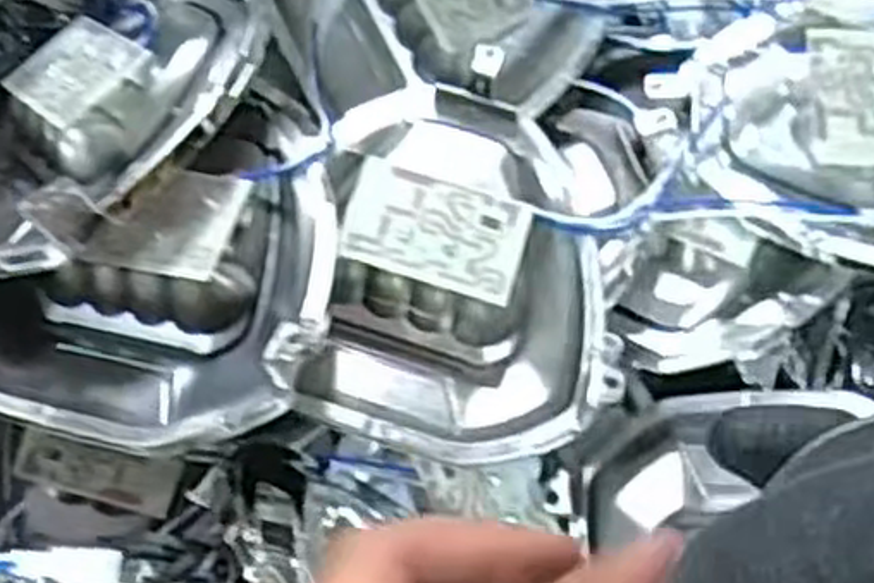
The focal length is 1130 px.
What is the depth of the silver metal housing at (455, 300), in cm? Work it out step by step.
Edge pixels: (453, 99), (453, 463)
Actual size ~ 12.5 cm
Apparent size = 463 - 99 = 364 px
Depth = focal length * actual size / apparent size = 1130 * 12.5 / 364 = 38.8 cm
